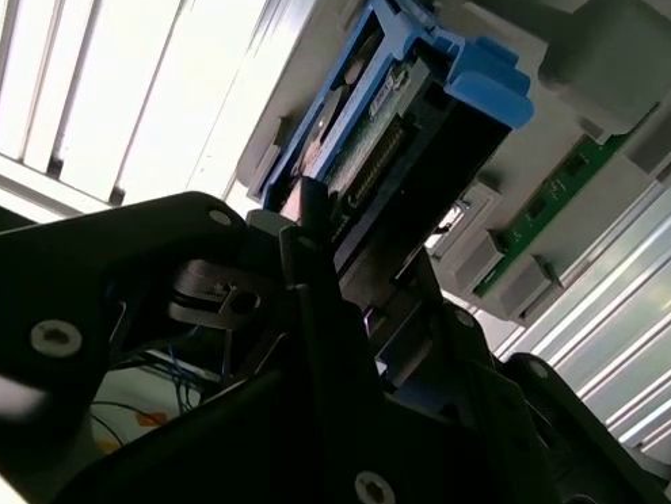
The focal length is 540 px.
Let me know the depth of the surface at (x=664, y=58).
about 14.2 cm

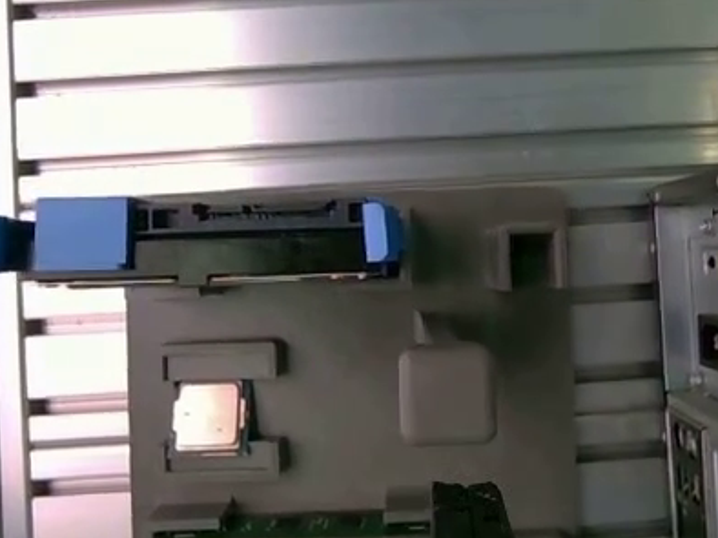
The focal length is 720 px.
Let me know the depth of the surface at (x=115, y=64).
about 37.0 cm

